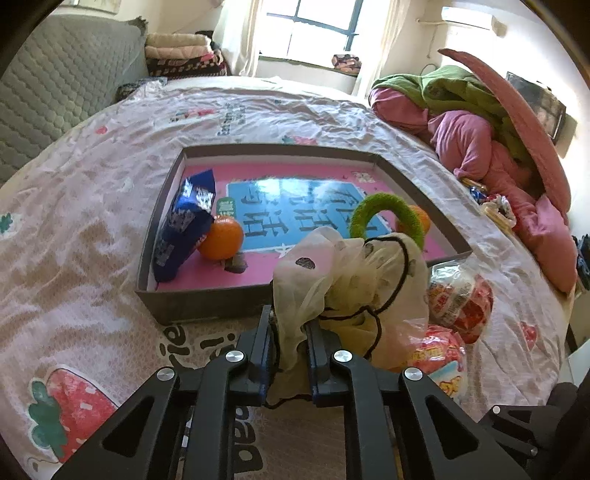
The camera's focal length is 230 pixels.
### Depth reading at the blue snack bag at pixel <184, 229>? Report lengths in millimetres.
130 mm

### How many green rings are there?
Just one

### Give me the depth of the point at <258, 143>. Report lengths in millimetres.
286 mm

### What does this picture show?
A black gripper is at a cream drawstring pouch over a grey-rimmed tray on a bed, with a blue packet, orange fruit and other small items around it.

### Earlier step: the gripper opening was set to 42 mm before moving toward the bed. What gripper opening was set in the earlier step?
42 mm

### I'd like to know which is nearer the camera: the grey box at pixel <207, 306> or the cream cloth pouch at pixel <350, 269>.
the cream cloth pouch

### Tell me the distance from the viewpoint to the point at <409, 321>. Report lengths in millimetres.
95 mm

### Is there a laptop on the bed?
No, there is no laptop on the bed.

